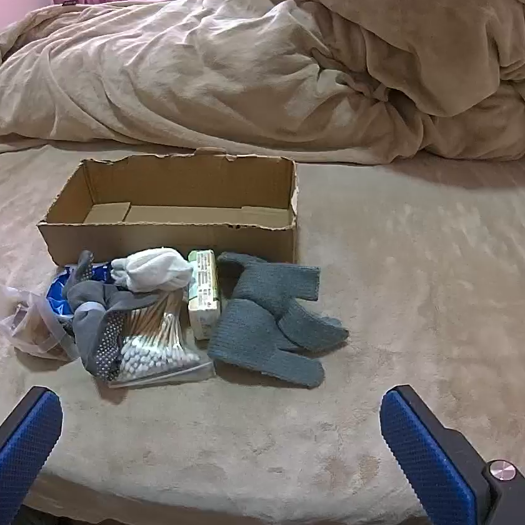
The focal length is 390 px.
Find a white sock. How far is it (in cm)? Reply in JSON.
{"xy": [152, 269], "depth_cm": 28.8}
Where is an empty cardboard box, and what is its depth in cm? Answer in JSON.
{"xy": [165, 235], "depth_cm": 33.9}
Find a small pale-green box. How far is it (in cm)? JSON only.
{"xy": [205, 297], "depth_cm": 30.5}
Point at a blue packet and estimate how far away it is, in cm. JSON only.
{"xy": [58, 297], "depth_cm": 35.1}
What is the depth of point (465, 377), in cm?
27.9
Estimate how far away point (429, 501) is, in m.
0.075
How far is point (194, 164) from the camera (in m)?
0.420
